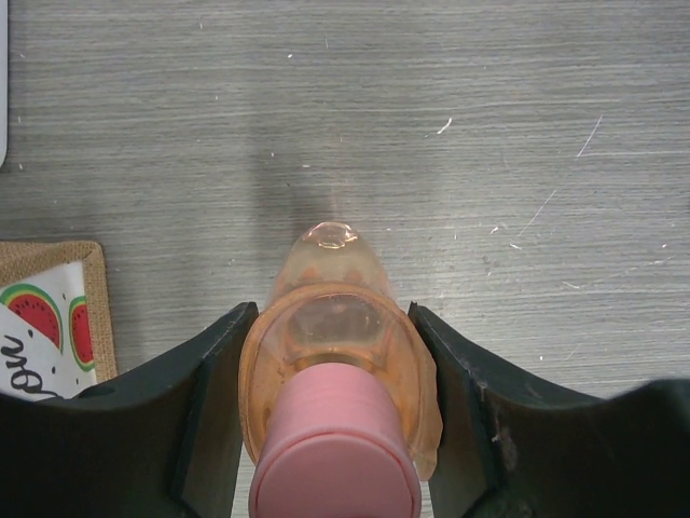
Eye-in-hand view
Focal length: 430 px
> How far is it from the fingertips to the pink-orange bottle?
roughly 68 mm
